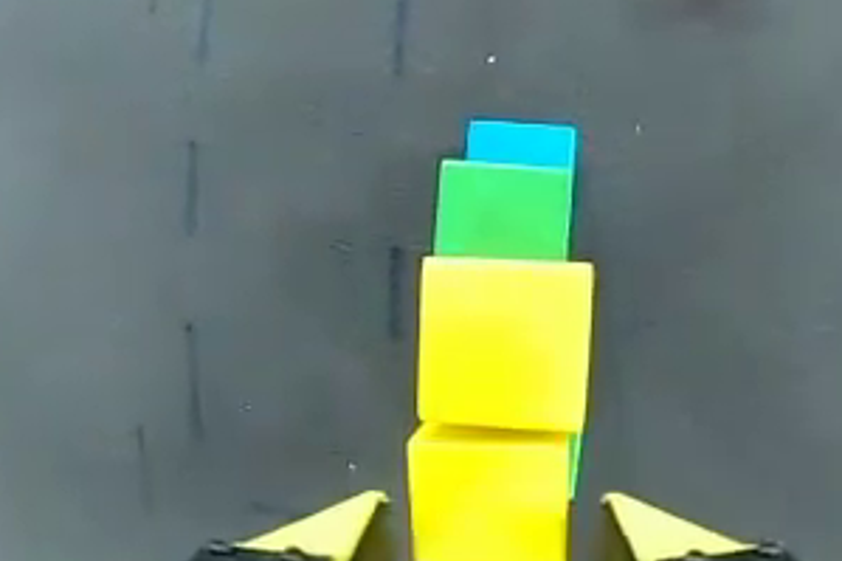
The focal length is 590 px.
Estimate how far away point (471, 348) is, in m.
0.104
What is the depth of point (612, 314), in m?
0.188
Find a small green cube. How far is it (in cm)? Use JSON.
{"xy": [499, 210], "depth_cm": 13.2}
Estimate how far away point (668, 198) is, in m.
0.185
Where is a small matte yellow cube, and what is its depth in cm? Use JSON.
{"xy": [505, 322], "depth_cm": 10.3}
